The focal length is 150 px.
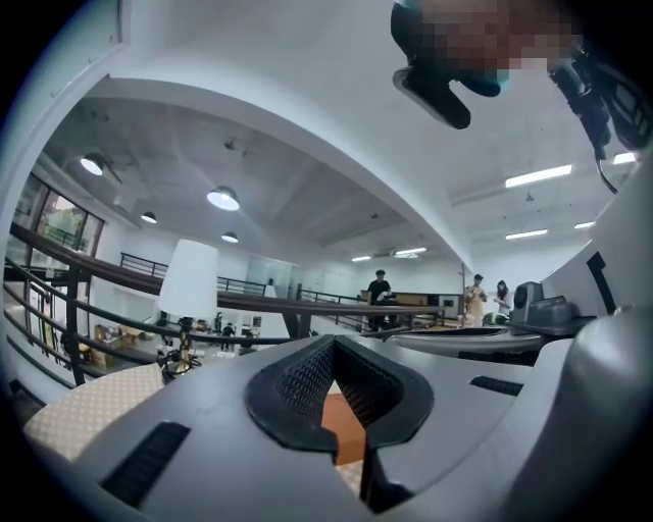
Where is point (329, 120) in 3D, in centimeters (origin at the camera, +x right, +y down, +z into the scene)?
(-1.8, -129.6, 114.0)

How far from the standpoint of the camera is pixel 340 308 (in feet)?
3.246

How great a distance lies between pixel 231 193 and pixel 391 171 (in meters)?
2.274

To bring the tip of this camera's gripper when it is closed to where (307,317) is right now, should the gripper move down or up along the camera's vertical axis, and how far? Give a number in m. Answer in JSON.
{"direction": "down", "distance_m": 0.284}

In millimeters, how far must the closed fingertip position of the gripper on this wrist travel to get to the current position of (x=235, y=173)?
4439

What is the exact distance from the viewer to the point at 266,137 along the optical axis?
2.235 meters

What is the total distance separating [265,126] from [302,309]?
4.433 ft

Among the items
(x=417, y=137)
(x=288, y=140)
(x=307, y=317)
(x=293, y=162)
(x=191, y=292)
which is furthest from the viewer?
(x=293, y=162)

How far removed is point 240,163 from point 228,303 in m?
3.617

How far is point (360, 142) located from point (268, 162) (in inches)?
94.30

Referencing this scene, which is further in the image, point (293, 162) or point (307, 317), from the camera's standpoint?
point (293, 162)

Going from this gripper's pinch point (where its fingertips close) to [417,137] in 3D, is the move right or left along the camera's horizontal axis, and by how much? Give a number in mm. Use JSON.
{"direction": "right", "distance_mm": 1475}

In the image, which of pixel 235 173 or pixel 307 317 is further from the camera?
pixel 235 173

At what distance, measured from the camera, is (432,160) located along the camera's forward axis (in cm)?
237.1

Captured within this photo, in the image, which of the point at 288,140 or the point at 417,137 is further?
the point at 417,137

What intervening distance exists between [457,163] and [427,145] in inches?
32.05

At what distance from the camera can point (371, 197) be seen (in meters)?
3.647

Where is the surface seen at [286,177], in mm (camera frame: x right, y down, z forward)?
(-1066, -1956, 3332)

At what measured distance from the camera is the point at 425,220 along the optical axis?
1923 mm

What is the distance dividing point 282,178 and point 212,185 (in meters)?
2.177

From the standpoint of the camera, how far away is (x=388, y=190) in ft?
4.955

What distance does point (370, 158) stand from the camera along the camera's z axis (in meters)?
1.374

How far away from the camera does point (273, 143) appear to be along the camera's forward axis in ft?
7.800

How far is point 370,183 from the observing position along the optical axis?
145.3 cm

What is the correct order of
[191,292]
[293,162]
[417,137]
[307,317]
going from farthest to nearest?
[293,162] > [417,137] > [307,317] > [191,292]

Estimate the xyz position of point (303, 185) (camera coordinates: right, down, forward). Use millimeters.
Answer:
(-675, -1846, 3535)

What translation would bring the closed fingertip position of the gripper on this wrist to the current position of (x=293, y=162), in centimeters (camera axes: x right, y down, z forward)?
(-79.5, -209.3, 274.7)
